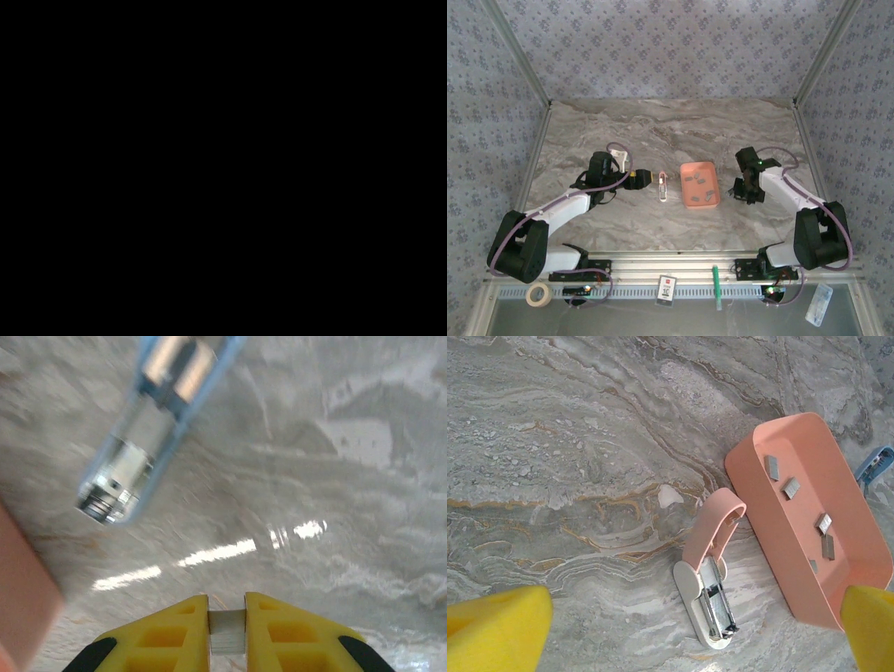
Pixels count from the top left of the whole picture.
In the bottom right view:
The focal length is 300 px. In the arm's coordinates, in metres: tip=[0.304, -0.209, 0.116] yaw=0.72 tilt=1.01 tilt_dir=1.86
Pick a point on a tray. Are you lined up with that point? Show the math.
Tray: pixel (779, 543)
Spot straight below the gripper: (599, 613)
Gap right in the picture ≈ 0.130 m
Gap up in the picture ≈ 0.055 m
Picture right, in the arm's axes = (cos(yaw), sin(yaw)) = (cos(0.72), sin(0.72)) = (0.752, 0.659)
Picture up, in the arm's axes = (-sin(yaw), cos(yaw)) = (-0.659, 0.752)
Move = gap right × picture right + gap up × picture up = 0.130 × (0.752, 0.659) + 0.055 × (-0.659, 0.752) = (0.062, 0.127) m
Goal = tip + move = (0.304, -0.209) + (0.062, 0.127) = (0.366, -0.082) m
Length of the move = √(0.062² + 0.127²) = 0.141 m
Lined up (within 0.02 m)? 0.141 ≥ 0.02, so no
